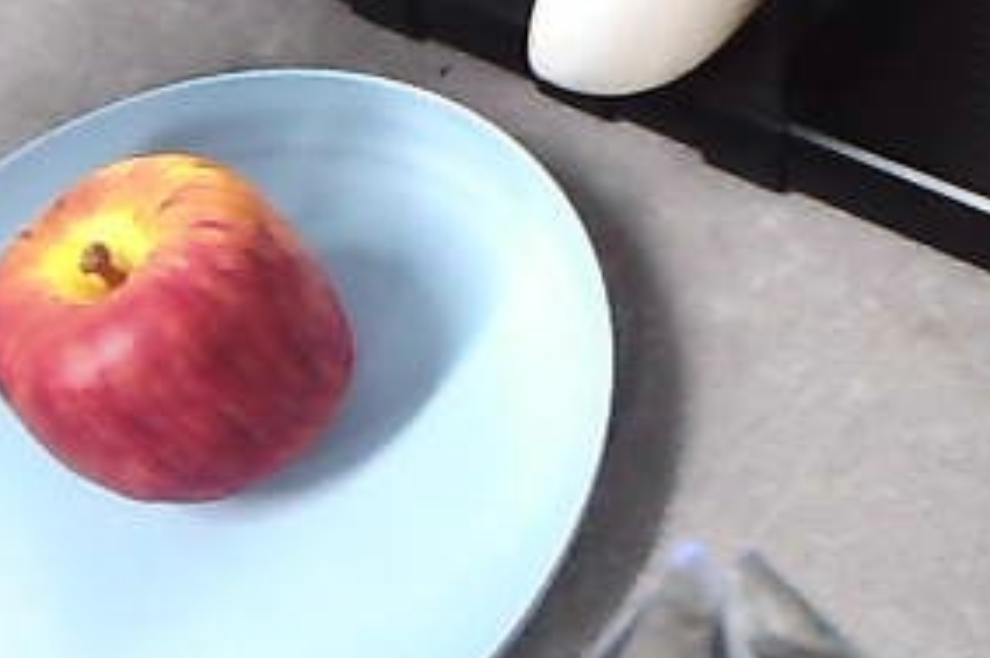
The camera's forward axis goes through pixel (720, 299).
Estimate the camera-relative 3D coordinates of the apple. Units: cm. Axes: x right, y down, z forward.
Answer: -11.2, 0.5, 31.4
